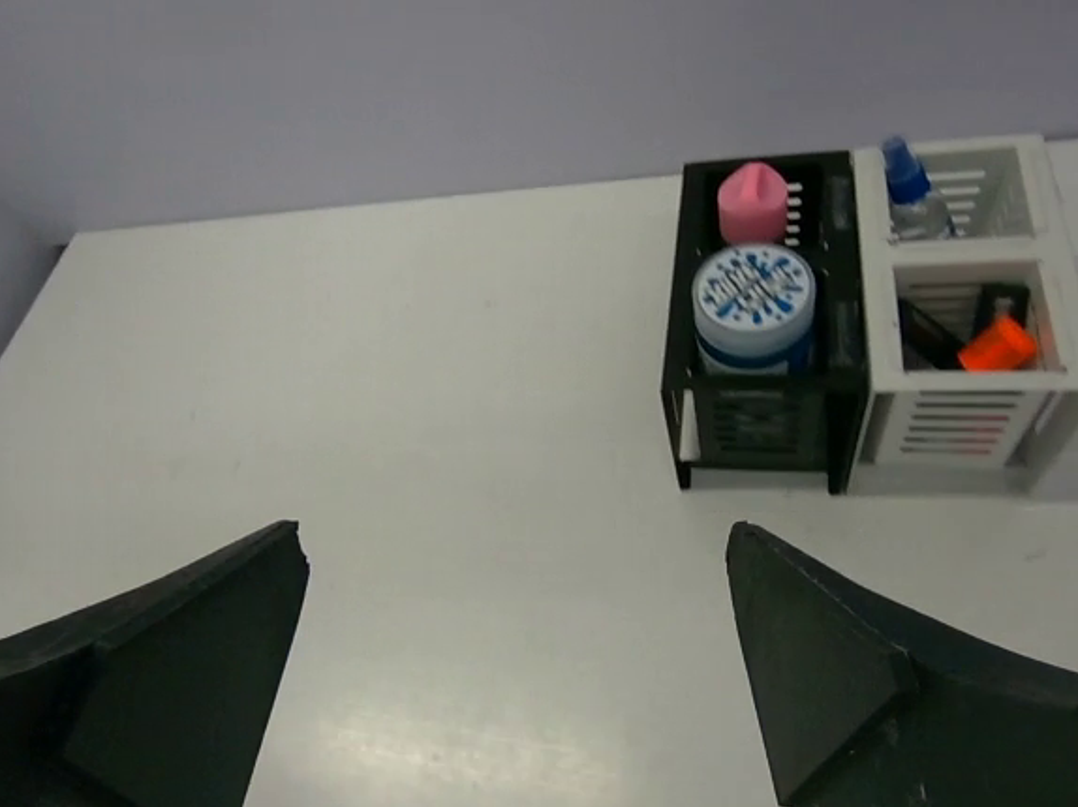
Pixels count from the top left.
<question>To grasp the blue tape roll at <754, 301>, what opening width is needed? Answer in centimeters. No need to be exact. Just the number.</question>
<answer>6</answer>
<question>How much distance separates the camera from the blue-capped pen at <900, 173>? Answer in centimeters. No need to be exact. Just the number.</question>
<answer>45</answer>
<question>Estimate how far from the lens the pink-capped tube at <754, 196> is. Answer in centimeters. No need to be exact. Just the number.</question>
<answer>44</answer>
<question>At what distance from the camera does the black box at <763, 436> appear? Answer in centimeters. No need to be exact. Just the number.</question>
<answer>46</answer>
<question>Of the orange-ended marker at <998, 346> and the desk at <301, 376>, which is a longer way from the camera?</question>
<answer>desk</answer>
